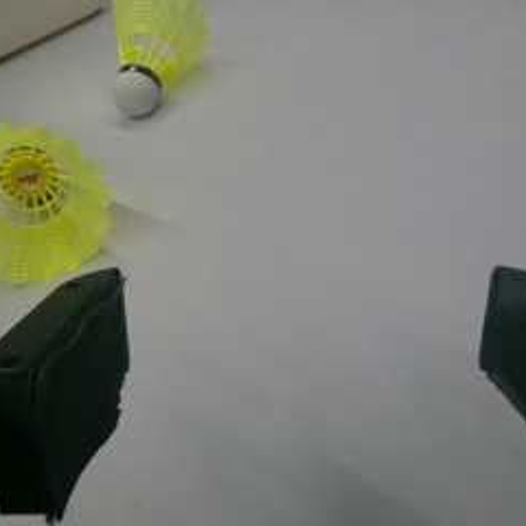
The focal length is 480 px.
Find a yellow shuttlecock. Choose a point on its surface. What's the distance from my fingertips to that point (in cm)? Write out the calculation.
Where the fingertips would meet: at (302, 290), depth ≈ 11.2 cm
Yellow shuttlecock: at (18, 196), depth ≈ 20.9 cm
Forward = object depth - fingertip depth = 20.9 - 11.2 = 9.7 cm
Right of the fingertips ≈ -11.7 cm
Down from the fingertips ≈ -3.6 cm
Total distance = sqrt(forward^2 + right^2 + down^2) = sqrt(9.7^2 + (-11.7)^2 + (-3.6)^2) = 15.6 cm
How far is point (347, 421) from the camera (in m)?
0.14
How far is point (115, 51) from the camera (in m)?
0.37
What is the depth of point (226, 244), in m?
0.20
